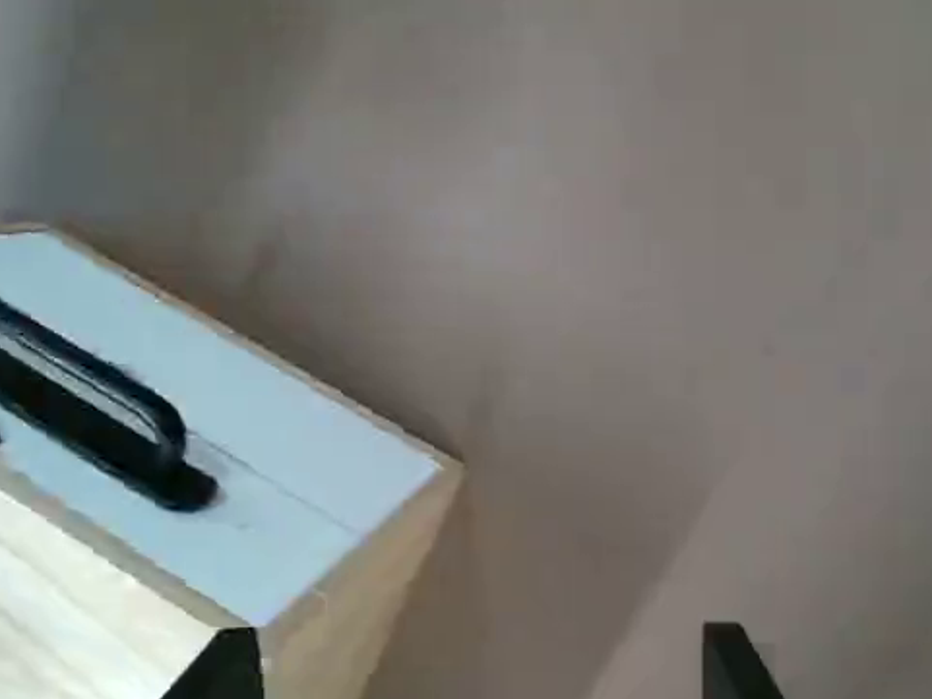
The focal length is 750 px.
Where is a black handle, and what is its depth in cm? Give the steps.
Location: (150, 465)
Edges: (34, 423), (81, 348)
Size in pixels = √((81 - 34)² + (423 - 348)²) = 89 px
Real size ≈ 3.9 cm
Depth = focal length · real size / size in pixels = 750 · 3.9 / 89 = 32.9 cm
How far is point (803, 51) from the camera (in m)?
0.360
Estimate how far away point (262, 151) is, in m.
0.459
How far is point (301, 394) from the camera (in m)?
0.456
